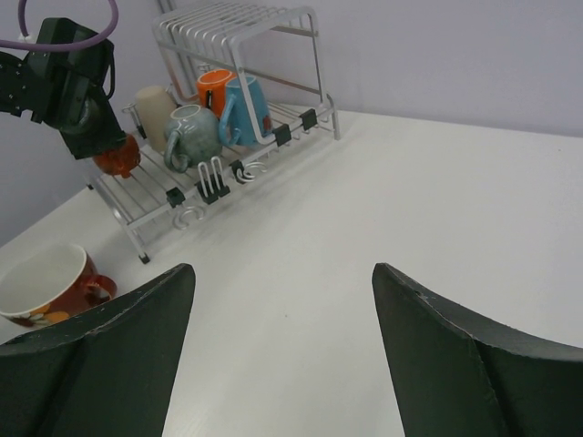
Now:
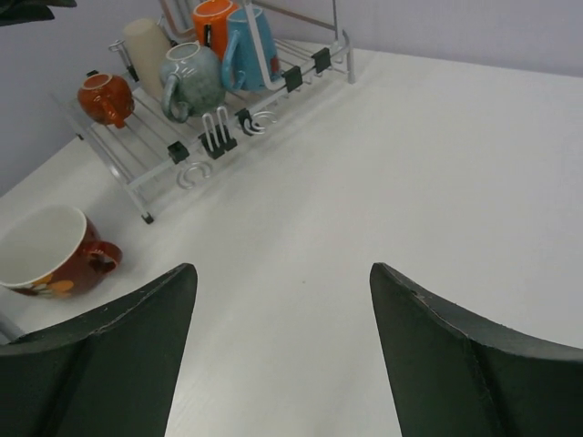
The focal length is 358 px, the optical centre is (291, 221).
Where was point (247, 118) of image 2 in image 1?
[239, 168]
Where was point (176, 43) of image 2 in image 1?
[180, 105]
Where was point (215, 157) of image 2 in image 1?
[209, 203]
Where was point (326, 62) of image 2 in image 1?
[313, 121]
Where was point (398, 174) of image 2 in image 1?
[377, 217]
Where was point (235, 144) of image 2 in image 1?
[228, 191]
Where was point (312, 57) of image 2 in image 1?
[300, 117]
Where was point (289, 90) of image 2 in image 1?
[278, 144]
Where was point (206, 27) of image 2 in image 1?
[208, 92]
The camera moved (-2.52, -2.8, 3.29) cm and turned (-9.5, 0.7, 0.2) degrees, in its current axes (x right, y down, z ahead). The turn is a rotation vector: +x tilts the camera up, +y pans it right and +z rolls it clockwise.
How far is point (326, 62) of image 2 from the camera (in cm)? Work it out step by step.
Same point in image 1: (313, 121)
Lens distortion: small
Without the rotation = (313, 121) rotated by (9.5, -0.7, -0.2) degrees = (309, 53)
Parallax in x = 309 − 326 = -17 px
Pixels from centre = 309 − 291 = 18 px
Depth = (focal length × move right − pixels from centre × move ahead) ÷ parallax = (358 × (-2.52) − 18 × 3.29) ÷ (-17) = (-902.16 − 59.22) ÷ (-17) = -961.38 ÷ (-17) = 56.6 cm
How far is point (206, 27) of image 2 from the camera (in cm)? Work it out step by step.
Same point in image 1: (208, 92)
Lens distortion: small
Without the rotation = (208, 92) rotated by (9.5, -0.7, -0.2) degrees = (196, 20)
Parallax in x = 196 − 206 = -10 px
Pixels from centre = 196 − 291 = -95 px
Depth = (focal length × move right − pixels from centre × move ahead) ÷ parallax = (358 × (-2.52) − (-95) × 3.29) ÷ (-10) = (-902.16 − (-312.55)) ÷ (-10) = -589.61 ÷ (-10) = 59.0 cm
